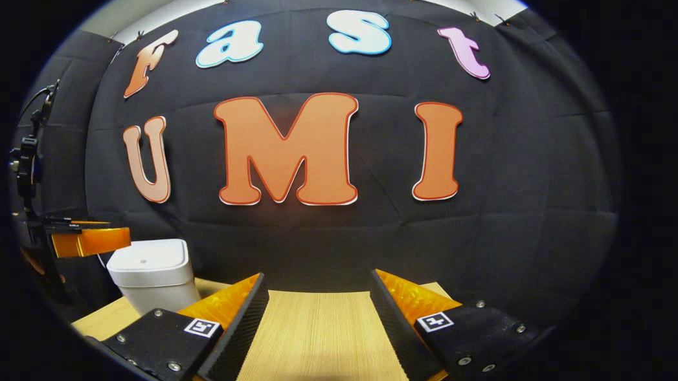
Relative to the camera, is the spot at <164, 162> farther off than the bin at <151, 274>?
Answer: yes
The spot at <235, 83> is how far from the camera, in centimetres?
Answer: Its depth is about 44.9 cm.
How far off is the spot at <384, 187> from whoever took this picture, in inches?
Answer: The spot at <384, 187> sits about 21.2 in away.
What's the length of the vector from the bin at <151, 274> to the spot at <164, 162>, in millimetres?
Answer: That's roughly 406 mm.
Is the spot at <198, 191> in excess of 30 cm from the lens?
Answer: yes
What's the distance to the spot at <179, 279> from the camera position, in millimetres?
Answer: Estimated at 296 mm.
